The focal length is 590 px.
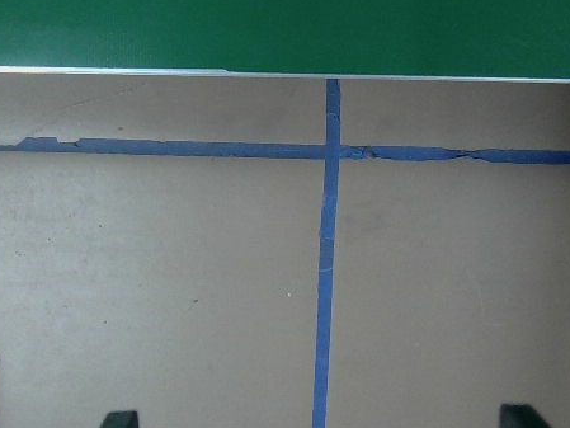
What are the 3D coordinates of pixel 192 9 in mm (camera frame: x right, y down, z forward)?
(-52, -114, 327)

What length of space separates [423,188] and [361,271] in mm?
74

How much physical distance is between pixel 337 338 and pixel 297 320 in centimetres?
3.2

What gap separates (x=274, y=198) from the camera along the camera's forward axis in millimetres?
416

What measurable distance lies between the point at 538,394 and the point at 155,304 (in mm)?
294

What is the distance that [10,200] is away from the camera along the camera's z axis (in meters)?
0.409

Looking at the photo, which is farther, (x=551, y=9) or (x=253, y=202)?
(x=253, y=202)

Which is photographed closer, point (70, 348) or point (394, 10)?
point (394, 10)

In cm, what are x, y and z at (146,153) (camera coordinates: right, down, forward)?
(-9.6, -4.2, 40.7)

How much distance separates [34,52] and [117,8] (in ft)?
0.173

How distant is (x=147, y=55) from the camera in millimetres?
328

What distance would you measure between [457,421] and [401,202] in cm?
17.4

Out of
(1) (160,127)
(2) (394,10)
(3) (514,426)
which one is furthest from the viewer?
(1) (160,127)

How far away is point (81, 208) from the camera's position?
0.412 meters

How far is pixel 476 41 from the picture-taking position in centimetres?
33.4

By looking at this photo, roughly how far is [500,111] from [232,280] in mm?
222

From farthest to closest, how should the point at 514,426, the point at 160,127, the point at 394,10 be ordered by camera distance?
the point at 160,127, the point at 394,10, the point at 514,426

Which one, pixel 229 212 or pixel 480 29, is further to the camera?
pixel 229 212

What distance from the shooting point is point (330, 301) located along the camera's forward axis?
1.414 feet

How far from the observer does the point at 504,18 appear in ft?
1.096

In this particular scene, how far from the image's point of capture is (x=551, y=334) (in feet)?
1.450

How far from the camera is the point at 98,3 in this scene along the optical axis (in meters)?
0.325

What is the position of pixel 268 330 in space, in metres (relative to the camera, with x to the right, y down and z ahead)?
(-0.012, 0.085, 0.433)
